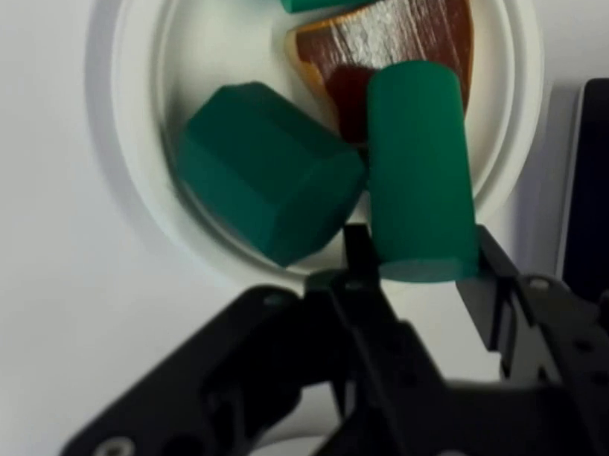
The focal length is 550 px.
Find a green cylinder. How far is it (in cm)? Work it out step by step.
Position in the image: (421, 154)
Opposite edges: (407, 63), (429, 282)
Size in the image = √((429 − 407)² + (282 − 63)²) = 220 px
True size ≈ 6.5 cm
Depth = focal length × true size ÷ size in the image = 550 × 6.5 ÷ 220 = 16.2 cm
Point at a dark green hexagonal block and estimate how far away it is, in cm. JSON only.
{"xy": [272, 176], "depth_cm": 14.4}
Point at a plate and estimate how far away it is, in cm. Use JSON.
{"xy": [138, 79], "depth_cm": 16.2}
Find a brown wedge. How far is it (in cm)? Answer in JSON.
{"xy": [385, 35], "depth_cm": 17.3}
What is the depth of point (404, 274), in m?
0.153
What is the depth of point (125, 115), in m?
0.163
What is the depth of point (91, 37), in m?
0.159
